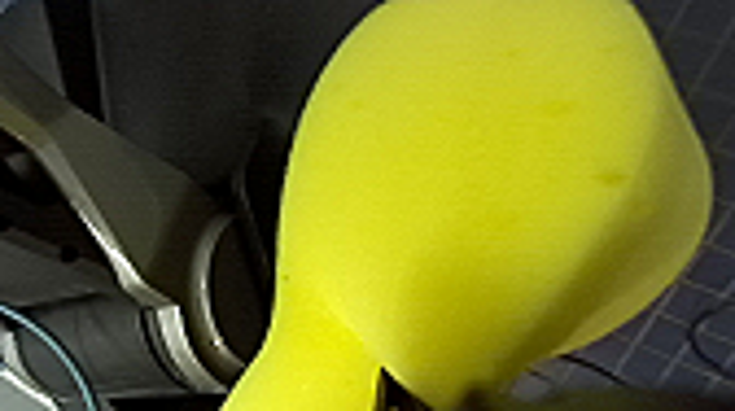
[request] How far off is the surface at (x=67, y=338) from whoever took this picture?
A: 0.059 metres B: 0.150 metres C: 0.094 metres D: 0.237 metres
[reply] D
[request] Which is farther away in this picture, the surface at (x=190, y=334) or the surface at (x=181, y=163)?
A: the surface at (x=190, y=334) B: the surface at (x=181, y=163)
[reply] B
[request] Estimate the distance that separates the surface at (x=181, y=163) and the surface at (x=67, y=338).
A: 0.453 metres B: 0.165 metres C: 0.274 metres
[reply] B
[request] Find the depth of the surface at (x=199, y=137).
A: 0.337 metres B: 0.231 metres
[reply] A
